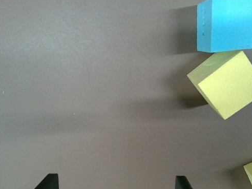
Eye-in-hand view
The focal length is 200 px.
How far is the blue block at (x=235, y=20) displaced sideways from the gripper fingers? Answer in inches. It's 5 in to the right.
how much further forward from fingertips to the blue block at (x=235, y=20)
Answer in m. Around 0.06 m to go.
